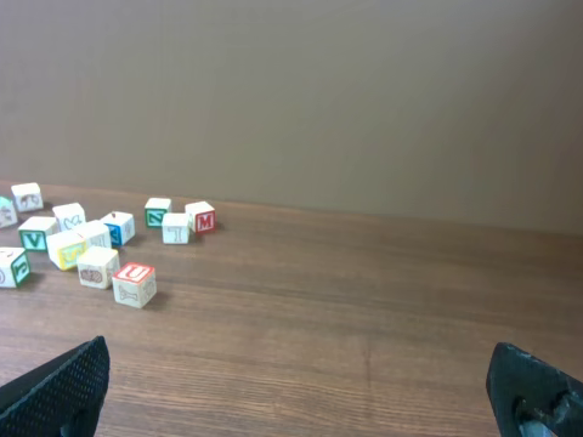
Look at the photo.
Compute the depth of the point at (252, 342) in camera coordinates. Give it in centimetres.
About 35.8 cm.
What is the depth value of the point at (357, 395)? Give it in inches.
About 12.4 in.
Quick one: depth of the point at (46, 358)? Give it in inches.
About 12.8 in.
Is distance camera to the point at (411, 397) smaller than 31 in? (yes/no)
Yes.
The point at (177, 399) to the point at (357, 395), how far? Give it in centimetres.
About 14.0 cm.
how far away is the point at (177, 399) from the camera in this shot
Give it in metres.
About 0.299 m.
